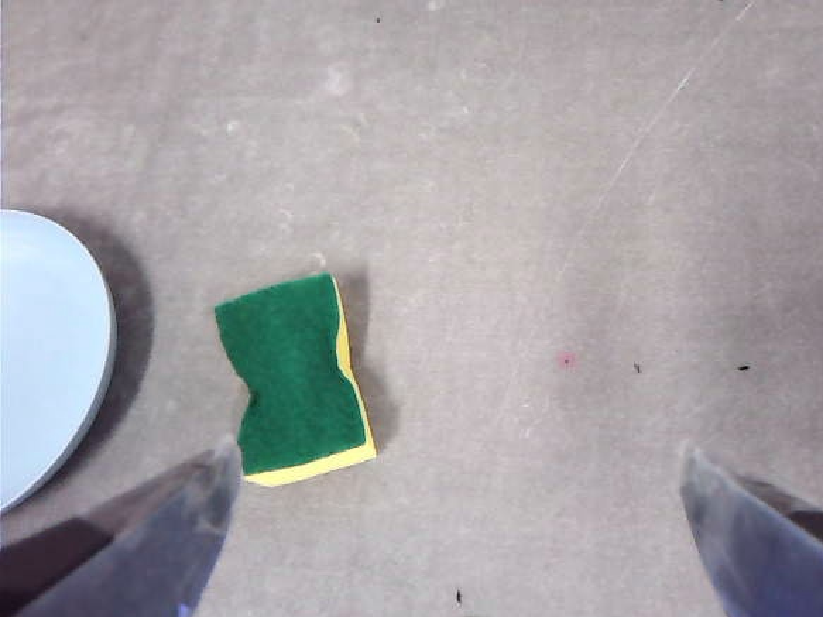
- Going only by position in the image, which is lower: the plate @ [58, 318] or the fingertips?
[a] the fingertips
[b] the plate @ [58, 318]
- a
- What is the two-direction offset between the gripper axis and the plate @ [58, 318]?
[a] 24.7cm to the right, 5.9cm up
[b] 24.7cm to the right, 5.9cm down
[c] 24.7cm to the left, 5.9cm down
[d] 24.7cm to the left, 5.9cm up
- c
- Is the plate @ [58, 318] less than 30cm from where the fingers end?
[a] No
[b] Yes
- a
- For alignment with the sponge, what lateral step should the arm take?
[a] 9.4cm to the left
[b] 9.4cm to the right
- a
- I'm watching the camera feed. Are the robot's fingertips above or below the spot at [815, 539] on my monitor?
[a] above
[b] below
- a
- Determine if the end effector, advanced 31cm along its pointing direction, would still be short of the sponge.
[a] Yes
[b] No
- b
